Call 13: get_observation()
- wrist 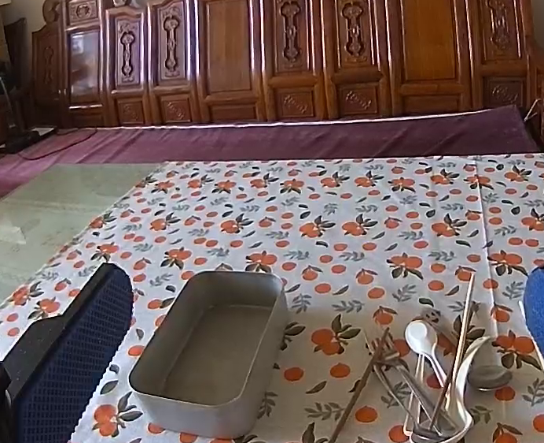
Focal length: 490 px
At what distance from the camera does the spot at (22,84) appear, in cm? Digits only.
206.5
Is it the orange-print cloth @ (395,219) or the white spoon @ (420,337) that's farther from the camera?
orange-print cloth
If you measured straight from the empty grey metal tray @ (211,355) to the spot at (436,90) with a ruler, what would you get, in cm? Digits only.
122.1
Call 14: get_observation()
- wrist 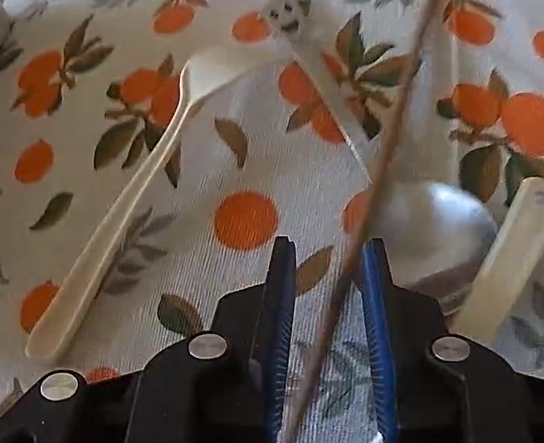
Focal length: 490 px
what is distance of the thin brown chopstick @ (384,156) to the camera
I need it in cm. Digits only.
15.8
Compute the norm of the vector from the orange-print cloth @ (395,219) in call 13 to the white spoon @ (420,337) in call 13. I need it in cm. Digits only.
29.4
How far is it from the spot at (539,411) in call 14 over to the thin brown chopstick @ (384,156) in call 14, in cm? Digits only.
10.6
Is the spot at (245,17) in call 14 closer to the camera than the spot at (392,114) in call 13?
yes
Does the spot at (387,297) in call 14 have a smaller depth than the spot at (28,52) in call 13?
yes
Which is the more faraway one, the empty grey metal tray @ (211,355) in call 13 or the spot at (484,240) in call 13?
spot at (484,240) in call 13
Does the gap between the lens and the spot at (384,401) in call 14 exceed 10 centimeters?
no
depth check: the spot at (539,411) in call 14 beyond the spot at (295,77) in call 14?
no
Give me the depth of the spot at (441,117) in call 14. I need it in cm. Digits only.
16.1
